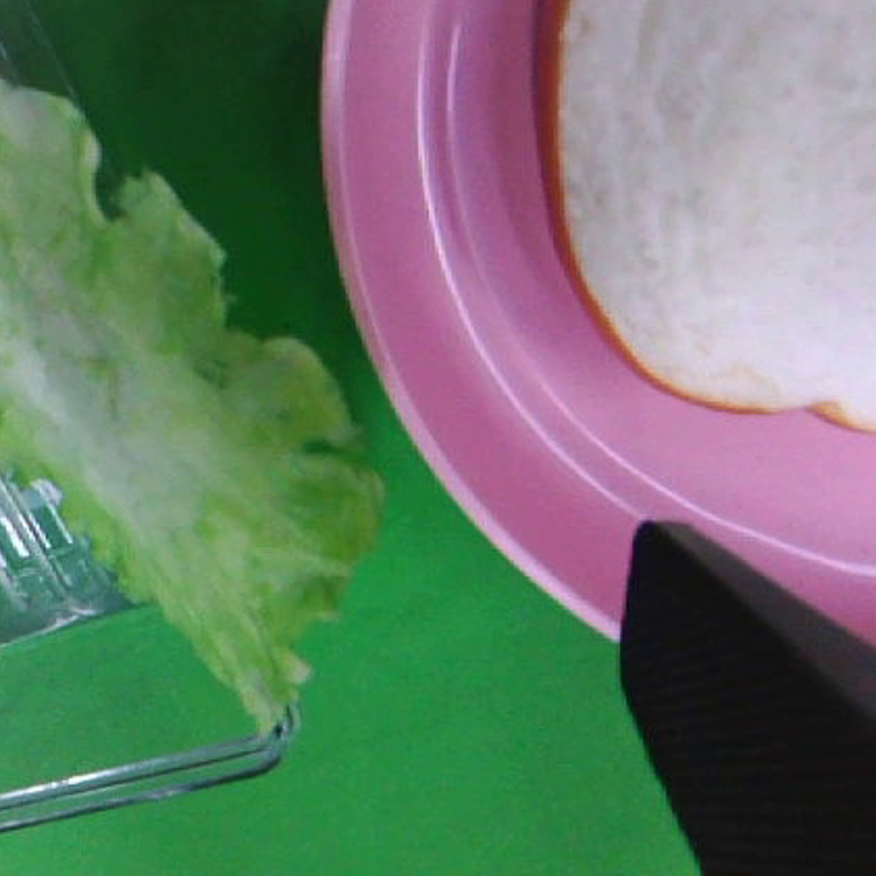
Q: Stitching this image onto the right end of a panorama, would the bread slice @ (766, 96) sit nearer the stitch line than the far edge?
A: no
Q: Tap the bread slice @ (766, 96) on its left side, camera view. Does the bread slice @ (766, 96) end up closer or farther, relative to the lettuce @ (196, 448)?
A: farther
